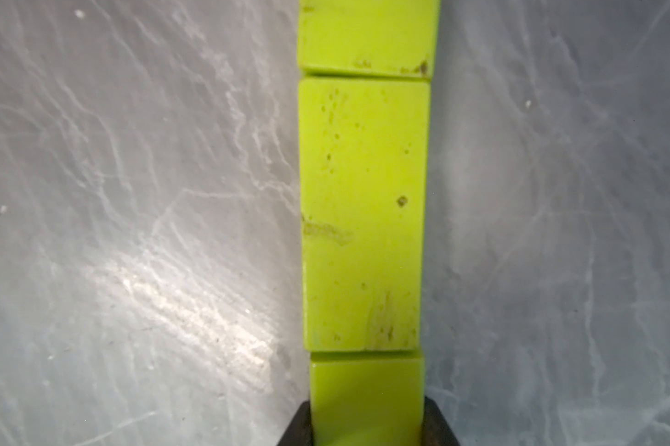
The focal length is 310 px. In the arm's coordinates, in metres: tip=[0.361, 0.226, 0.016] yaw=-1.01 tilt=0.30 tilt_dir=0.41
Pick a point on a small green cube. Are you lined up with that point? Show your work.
Small green cube: at (366, 386)
Going straight down, the gripper lands at: (370, 417)
Offset right in the image: about -0.002 m
Offset up in the image: about 0.018 m
Image right, in the arm's axes = (cos(yaw), sin(yaw)) = (cos(-1.01), sin(-1.01)) = (0.532, -0.847)
Image up, in the arm's axes = (-sin(yaw), cos(yaw)) = (0.847, 0.532)
Move = offset right * image right + offset up * image up = -0.002 * (0.532, -0.847) + 0.018 * (0.847, 0.532) = (0.014, 0.011) m
New position = tip + move = (0.361, 0.226) + (0.014, 0.011) = (0.375, 0.237) m
Length of the move = sqrt(0.014^2 + 0.011^2) = 0.018 m
Lined up (within 0.02 m)? 0.018 < 0.02, so yes
